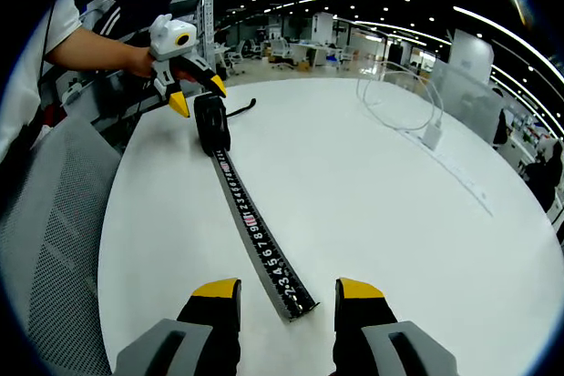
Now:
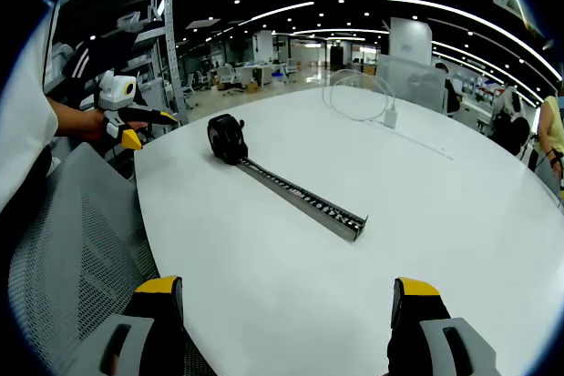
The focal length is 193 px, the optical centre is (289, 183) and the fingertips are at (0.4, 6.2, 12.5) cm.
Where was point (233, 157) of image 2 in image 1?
[210, 147]
